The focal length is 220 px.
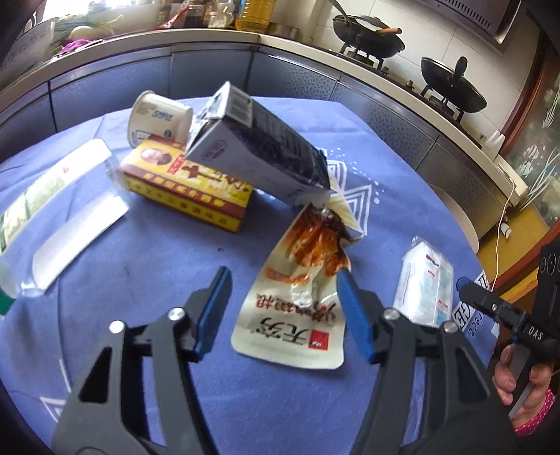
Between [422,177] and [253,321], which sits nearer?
[253,321]

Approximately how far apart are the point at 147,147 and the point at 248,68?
0.80 m

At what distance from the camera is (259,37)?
612 millimetres

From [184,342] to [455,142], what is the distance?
0.73m

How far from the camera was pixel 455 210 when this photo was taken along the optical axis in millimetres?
441

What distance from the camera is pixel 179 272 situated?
142mm

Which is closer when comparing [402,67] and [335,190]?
[335,190]

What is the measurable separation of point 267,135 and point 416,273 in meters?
0.17

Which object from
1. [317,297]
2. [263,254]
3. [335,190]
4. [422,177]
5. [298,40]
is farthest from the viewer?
[298,40]

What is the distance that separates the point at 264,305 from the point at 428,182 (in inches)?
27.46

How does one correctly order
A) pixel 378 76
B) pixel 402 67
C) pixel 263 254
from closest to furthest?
pixel 263 254 < pixel 378 76 < pixel 402 67

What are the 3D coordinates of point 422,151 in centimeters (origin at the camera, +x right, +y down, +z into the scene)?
(44.4, -22.4, 55.6)

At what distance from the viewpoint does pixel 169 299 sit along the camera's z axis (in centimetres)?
12.8

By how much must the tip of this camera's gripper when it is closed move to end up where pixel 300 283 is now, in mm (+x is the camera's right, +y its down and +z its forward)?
(13, 11, 23)

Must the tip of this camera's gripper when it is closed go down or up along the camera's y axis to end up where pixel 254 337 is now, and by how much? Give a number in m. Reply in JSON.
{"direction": "down", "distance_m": 0.043}

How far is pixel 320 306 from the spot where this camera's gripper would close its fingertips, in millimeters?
42

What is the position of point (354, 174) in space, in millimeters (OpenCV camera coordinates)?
(86, -58, 247)

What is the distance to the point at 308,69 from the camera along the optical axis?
24.40 inches

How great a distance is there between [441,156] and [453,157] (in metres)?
0.04

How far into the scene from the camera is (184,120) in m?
0.18

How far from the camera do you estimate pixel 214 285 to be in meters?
0.09

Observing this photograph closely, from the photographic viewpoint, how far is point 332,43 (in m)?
0.89

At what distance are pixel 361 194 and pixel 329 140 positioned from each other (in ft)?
0.38

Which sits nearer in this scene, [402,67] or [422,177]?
[422,177]

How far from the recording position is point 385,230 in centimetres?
22.8

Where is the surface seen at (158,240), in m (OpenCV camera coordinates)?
(-0.099, 0.015, 0.150)

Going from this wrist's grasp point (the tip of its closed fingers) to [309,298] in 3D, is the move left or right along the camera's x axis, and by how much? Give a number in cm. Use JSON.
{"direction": "right", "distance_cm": 1.9}
